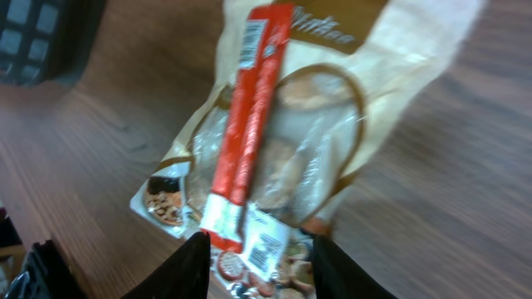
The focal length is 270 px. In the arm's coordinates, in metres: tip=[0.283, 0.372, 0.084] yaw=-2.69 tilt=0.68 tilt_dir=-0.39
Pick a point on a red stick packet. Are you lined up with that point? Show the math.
Red stick packet: at (267, 32)
Where the gripper would land if lowered straight down: (324, 213)
Offset right in the image ~ -0.030 m
Offset up in the image ~ 0.111 m
Image right, in the arm's axes = (cos(yaw), sin(yaw)) = (cos(-2.69), sin(-2.69)) = (-0.900, -0.436)
Image up, in the arm's axes = (-sin(yaw), cos(yaw)) = (0.436, -0.900)
Move = offset right * image right + offset up * image up = -0.030 * (-0.900, -0.436) + 0.111 * (0.436, -0.900) = (0.075, -0.087) m
Goal = tip + move = (0.283, 0.372) + (0.075, -0.087) = (0.358, 0.285) m
Length of the move = sqrt(0.075**2 + (-0.087)**2) = 0.115 m
Lined up (within 0.02 m)? 0.115 >= 0.02, so no
